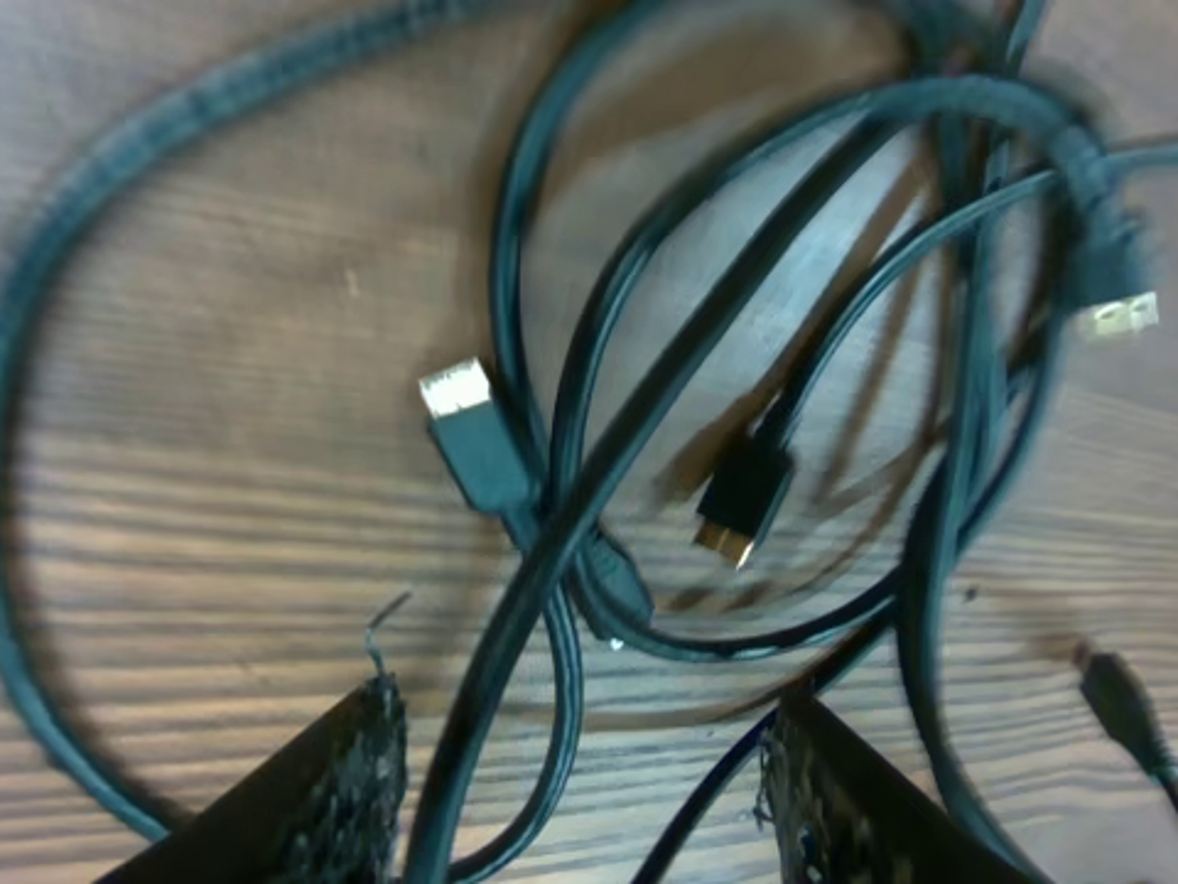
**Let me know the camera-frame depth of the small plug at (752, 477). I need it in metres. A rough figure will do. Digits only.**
0.17

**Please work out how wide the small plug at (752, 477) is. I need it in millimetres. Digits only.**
15

